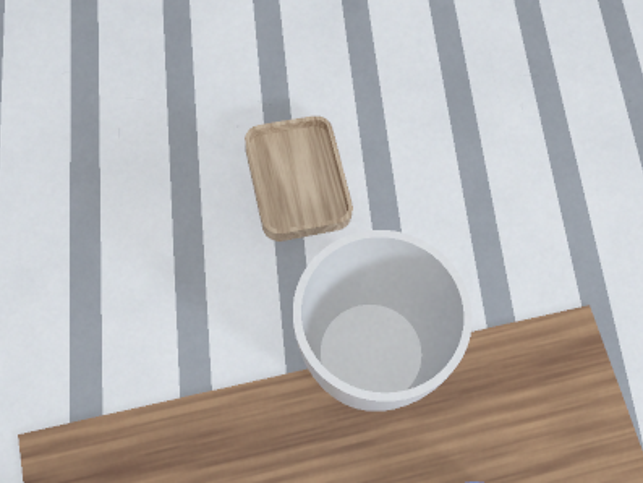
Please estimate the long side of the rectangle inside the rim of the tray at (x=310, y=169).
0.064 metres.
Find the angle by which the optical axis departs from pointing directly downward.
23 deg.
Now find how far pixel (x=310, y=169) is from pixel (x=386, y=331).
0.106 metres.
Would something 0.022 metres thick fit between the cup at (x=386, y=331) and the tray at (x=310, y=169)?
Yes.
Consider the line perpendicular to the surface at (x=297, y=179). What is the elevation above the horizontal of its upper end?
90 deg.
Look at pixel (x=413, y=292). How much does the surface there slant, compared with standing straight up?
13 deg.
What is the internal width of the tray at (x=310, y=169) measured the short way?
0.046 metres.
